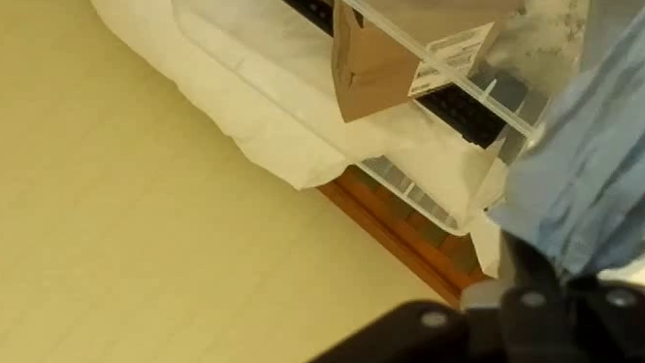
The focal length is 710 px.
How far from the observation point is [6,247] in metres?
1.384

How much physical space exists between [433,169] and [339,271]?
42.1 cm

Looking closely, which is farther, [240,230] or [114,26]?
[240,230]

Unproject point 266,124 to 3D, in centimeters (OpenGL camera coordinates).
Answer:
(-9.8, 10.2, -130.5)

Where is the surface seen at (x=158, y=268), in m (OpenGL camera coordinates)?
(-0.320, -0.173, -1.467)

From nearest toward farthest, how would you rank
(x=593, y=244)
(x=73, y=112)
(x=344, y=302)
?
(x=593, y=244) → (x=73, y=112) → (x=344, y=302)

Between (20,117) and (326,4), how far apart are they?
2.232 ft

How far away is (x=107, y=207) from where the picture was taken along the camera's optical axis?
145.7 centimetres

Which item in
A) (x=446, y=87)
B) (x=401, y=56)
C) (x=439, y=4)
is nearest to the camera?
(x=439, y=4)

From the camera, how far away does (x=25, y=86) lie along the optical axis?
145.3cm

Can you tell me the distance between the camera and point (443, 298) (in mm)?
1621

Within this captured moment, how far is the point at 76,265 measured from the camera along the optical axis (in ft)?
4.649

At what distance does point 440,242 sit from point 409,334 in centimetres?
151.9

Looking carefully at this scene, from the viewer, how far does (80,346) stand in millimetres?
1388

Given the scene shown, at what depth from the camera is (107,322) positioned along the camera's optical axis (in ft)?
4.638

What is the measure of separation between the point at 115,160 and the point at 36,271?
25.3cm

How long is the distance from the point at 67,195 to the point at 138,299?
240 mm

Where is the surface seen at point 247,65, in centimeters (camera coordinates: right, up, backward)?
(-11.2, 17.9, -112.1)

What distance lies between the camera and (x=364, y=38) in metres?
0.845

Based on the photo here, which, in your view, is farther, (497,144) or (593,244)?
(497,144)

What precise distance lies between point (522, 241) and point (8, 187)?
140.5 cm

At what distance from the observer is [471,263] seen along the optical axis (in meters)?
1.616
